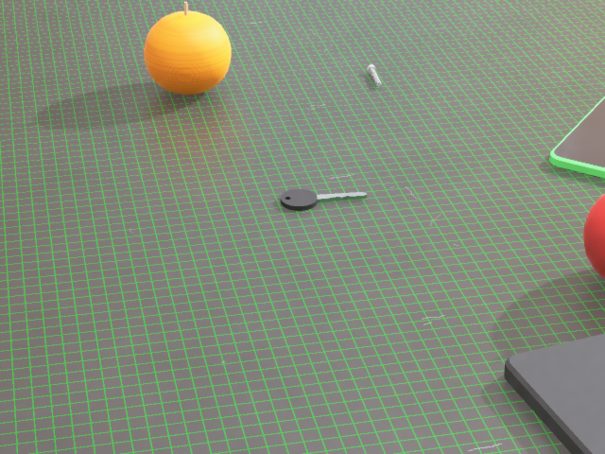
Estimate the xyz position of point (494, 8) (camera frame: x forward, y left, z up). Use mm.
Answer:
(1220, -172, 195)

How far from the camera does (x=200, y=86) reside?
3.376 ft

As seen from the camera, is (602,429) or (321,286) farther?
(321,286)

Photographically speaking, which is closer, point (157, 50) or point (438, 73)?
point (157, 50)

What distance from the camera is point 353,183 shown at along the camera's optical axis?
0.923 metres

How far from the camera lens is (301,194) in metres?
0.902

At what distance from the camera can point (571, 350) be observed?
2.394 feet

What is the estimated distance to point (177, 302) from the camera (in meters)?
0.792

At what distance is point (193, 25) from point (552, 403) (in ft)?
1.503

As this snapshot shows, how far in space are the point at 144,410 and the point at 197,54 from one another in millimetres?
383

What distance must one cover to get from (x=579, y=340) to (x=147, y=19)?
0.589 meters

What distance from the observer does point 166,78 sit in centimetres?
102.3

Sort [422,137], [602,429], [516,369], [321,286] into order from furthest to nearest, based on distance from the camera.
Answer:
[422,137] > [321,286] > [516,369] > [602,429]

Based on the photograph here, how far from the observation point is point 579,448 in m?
0.660

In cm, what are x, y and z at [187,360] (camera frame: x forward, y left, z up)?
(74.0, 6.2, -7.3)

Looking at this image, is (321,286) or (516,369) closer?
(516,369)

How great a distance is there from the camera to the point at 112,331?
2.510 feet

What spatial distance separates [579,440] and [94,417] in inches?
9.61

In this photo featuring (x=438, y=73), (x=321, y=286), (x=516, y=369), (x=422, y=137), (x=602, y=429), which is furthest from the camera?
(x=438, y=73)

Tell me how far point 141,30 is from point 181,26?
0.160 metres

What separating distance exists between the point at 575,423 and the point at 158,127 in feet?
1.442

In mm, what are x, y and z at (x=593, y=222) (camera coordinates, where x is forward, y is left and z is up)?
(790, -169, 2)

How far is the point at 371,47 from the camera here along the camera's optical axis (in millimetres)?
1137
